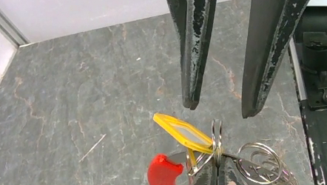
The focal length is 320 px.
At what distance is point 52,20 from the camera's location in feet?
3.126

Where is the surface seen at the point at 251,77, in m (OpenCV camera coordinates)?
(0.034, -0.006, 0.121)

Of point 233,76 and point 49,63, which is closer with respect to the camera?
point 233,76

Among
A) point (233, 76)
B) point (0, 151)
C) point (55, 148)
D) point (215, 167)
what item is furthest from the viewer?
point (0, 151)

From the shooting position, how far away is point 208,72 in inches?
25.65

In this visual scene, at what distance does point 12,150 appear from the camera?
0.709 metres

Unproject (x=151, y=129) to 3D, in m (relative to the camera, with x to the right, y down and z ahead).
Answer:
(-0.021, 0.069, 0.610)

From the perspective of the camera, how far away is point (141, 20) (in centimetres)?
85.4

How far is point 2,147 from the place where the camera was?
2.375ft

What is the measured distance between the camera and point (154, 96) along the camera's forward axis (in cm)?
66.1

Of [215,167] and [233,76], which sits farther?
[233,76]

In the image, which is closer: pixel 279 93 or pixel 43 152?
pixel 279 93

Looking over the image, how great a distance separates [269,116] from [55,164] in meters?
0.411

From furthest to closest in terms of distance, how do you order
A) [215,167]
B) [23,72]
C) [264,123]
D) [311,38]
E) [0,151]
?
[23,72] > [0,151] > [264,123] > [311,38] > [215,167]

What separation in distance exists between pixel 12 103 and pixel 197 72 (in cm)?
78.2

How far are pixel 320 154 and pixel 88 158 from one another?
411 millimetres

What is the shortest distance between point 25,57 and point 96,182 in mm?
490

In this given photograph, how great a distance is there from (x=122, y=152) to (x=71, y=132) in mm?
135

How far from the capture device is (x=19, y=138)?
0.724 m

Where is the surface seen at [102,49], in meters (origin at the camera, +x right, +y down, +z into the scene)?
(-0.143, -0.102, 0.829)

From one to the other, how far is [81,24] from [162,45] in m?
0.304

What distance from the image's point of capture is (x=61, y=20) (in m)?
0.949

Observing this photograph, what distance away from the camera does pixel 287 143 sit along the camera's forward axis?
1.590ft
